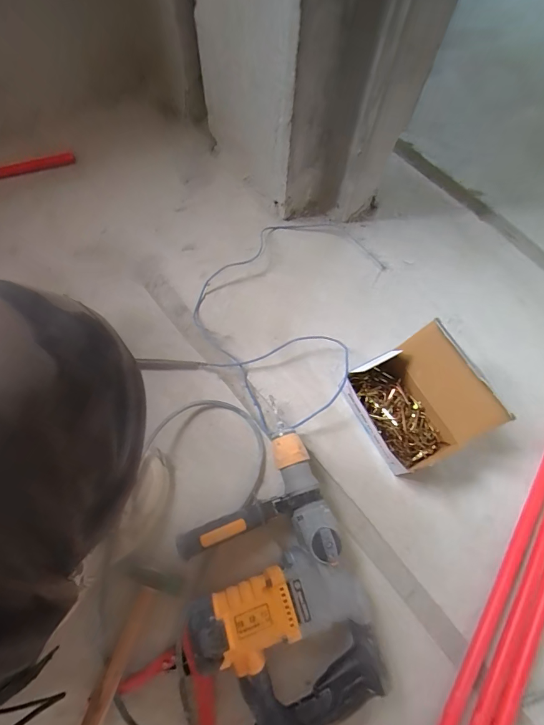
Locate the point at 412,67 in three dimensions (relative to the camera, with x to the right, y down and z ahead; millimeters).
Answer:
(229, -483, 584)

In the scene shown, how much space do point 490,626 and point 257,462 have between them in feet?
1.393

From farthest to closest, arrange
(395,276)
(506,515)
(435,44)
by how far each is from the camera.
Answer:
1. (395,276)
2. (506,515)
3. (435,44)

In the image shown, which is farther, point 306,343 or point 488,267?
point 488,267

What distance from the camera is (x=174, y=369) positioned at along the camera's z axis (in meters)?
0.665

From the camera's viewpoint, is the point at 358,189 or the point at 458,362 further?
the point at 358,189

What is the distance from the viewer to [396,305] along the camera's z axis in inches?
28.16

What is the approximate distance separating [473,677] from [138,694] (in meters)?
0.471

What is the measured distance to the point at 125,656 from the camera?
1.588ft

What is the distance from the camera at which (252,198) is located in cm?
83.8

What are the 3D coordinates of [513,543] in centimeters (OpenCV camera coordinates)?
(38.8, 29.0, 57.4)

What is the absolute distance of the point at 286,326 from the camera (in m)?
0.719

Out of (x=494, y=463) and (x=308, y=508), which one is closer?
(x=308, y=508)

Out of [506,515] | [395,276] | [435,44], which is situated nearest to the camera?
[435,44]

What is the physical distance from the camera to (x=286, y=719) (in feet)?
1.439

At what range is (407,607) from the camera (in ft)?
1.766

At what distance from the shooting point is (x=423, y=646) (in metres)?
0.519

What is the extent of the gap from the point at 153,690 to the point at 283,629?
21.5 centimetres

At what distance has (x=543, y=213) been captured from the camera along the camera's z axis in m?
0.813

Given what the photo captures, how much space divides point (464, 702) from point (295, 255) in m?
0.776

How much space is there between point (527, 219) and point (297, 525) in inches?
34.15

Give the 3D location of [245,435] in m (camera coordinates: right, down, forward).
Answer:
(-0.046, 0.127, 0.624)

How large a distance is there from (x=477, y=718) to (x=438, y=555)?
19.7cm
